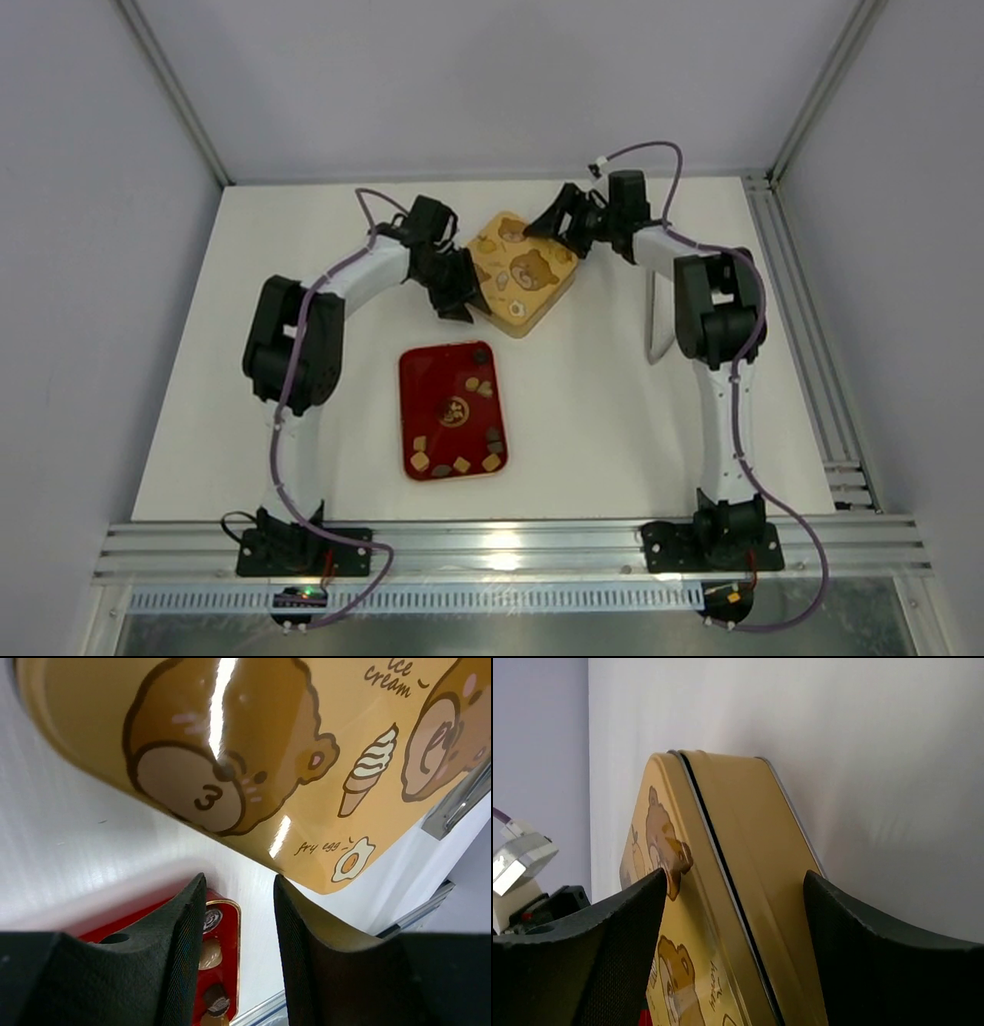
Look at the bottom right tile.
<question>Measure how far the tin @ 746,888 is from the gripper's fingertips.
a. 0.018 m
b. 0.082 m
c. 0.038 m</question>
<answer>a</answer>
